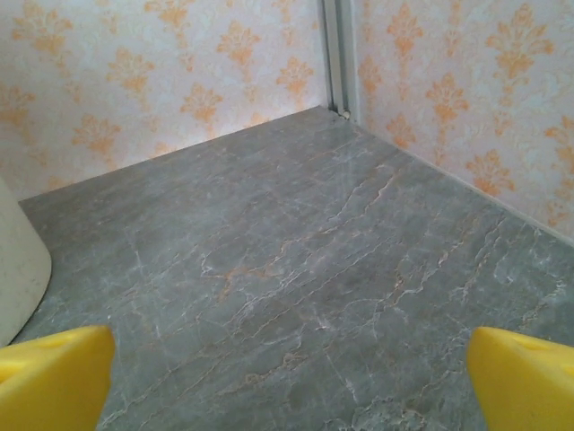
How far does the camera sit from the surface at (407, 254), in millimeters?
Around 243 mm.
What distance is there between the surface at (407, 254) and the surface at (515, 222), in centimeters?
Around 8.5 cm.
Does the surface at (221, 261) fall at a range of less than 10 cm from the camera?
No.
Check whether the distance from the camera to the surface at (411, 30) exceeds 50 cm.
No.
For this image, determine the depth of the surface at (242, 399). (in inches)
Around 7.1 in.
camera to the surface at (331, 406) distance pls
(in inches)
Around 6.7 in.
